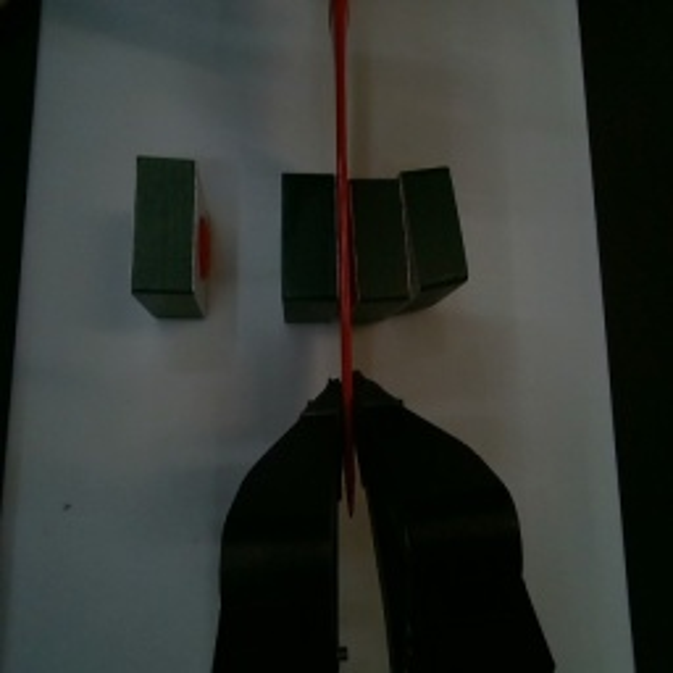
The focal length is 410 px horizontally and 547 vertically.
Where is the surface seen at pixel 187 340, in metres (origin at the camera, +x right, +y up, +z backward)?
(-0.056, -0.001, -0.151)

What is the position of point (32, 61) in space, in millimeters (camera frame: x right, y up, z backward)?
(-119, 80, -156)

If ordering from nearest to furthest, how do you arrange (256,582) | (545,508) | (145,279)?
1. (256,582)
2. (145,279)
3. (545,508)

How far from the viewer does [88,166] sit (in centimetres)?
15.4

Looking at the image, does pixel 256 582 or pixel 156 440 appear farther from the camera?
pixel 156 440

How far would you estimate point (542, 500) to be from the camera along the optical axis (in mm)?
164

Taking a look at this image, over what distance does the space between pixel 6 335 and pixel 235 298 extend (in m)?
0.080

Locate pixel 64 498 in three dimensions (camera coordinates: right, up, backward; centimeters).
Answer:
(-9.5, -4.2, -13.9)

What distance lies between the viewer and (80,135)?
0.509ft

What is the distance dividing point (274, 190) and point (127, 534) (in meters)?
0.110

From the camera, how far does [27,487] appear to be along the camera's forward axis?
0.138 metres

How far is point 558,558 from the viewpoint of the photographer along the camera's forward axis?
0.531 ft

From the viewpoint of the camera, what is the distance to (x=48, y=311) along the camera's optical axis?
14.6cm

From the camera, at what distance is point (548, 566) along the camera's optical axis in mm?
161

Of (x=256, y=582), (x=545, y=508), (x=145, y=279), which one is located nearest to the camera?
(x=256, y=582)

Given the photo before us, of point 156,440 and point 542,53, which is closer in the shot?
point 156,440

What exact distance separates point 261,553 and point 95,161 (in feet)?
0.461

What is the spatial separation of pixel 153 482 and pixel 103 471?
0.68 inches

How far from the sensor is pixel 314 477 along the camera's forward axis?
0.084 metres

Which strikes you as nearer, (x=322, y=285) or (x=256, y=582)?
(x=256, y=582)

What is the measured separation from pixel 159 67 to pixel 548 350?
0.185 metres

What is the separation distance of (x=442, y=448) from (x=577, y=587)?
11.6 cm

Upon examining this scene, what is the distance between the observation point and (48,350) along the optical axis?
14.4 centimetres
